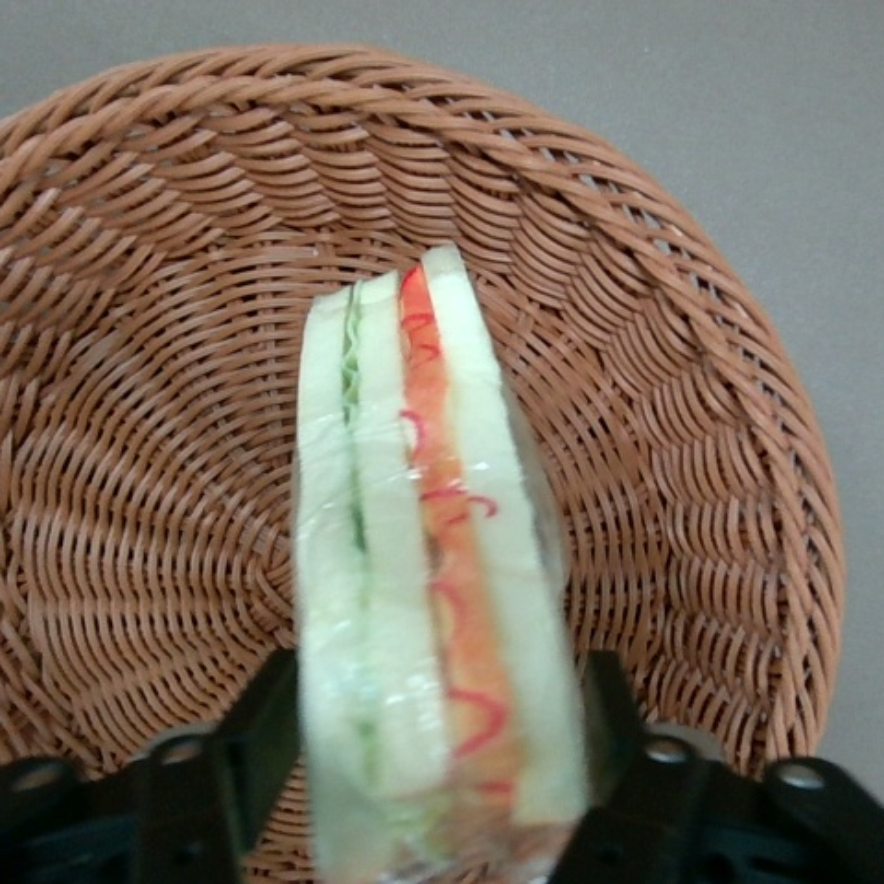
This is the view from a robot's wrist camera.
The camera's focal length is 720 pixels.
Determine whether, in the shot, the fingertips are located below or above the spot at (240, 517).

Below

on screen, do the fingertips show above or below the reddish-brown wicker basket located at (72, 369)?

Below

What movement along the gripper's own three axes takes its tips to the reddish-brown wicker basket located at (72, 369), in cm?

Left 12.5 cm, then up 6.7 cm, then forward 7.6 cm

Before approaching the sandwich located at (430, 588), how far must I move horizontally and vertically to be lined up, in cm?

Left 0.2 cm, then up 3.1 cm

